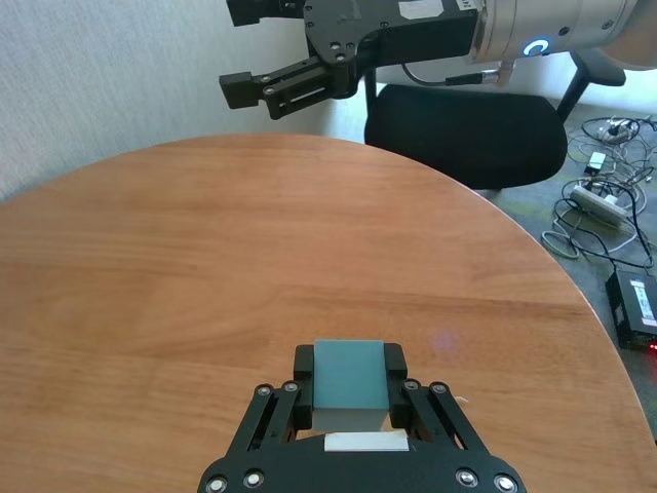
**Question:** Give an estimate of the distance between the power strip at column 604, row 204 and the held block at column 350, row 377. Answer in cm. No need to be exact. Tell me briefly.
**Answer:** approx 157 cm

**Question:** From this vantage point, how far off is the black office chair at column 466, row 127? Answer in cm. No need to be exact. Tell me briefly.
**Answer:** 111 cm from the camera.

**Question:** Using depth, how far is the black office chair at column 466, row 127 from pixel column 334, row 159? Answer in cm. No need to be exact. Tell me briefly.
**Answer:** Around 80 cm.

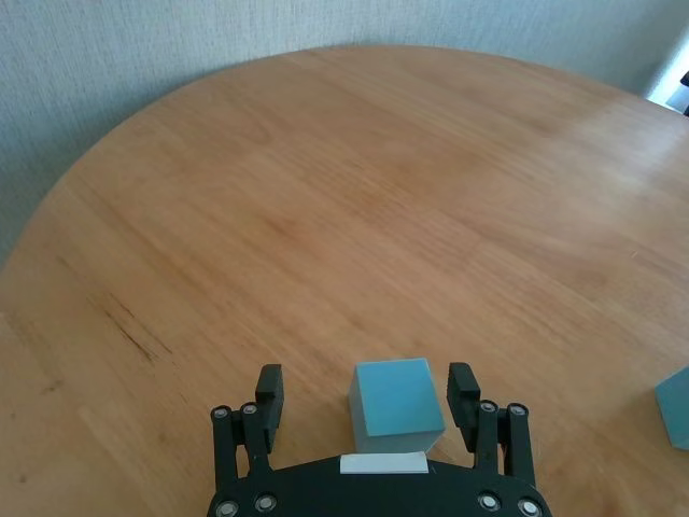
**Question:** Give an estimate of the distance between the cube at column 399, row 410 and pixel column 509, row 108. Answer in cm. No need to be exact. Tell me briefly.
**Answer:** approx 33 cm

**Question:** From this vantage point, how far off is the cube at column 399, row 410? Answer in cm. No need to be exact. Tell me briefly.
**Answer:** 16 cm from the camera.

**Question:** Using depth, how far is pixel column 108, row 420 from pixel column 82, row 92? Answer in cm. No need to be exact. Tell me briefly.
**Answer:** Around 28 cm.

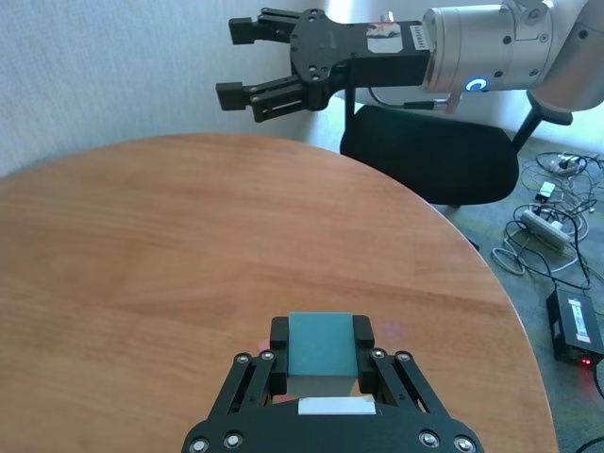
**Question:** Give an estimate of the distance between pixel column 243, row 201 and the power strip at column 546, row 226. Answer in cm. No need to be exact. Tell me briefly.
**Answer:** approx 145 cm

**Question:** From this vantage point, how far off is the black office chair at column 429, row 156? Answer in cm. No need to be exact. Tell me briefly.
**Answer:** 112 cm from the camera.

**Question:** Using depth, how far is pixel column 142, row 345 from the black office chair at column 429, row 156? Answer in cm. No need to be exact. Tell me briefly.
**Answer:** Around 103 cm.

